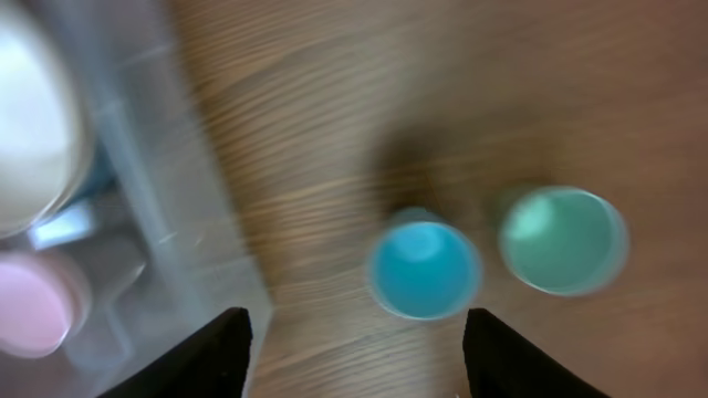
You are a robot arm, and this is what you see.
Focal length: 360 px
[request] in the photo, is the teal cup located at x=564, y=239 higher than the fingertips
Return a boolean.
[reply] true
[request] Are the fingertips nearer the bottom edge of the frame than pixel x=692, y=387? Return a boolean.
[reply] false
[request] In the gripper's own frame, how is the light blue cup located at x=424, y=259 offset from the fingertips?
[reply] right 6.6 centimeters, then down 11.9 centimeters, then forward 20.7 centimeters
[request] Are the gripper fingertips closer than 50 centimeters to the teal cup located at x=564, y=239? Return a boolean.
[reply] true
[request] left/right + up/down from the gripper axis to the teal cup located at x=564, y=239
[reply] right 17.4 centimeters, then down 8.2 centimeters
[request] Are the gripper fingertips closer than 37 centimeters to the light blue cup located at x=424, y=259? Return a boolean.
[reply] true
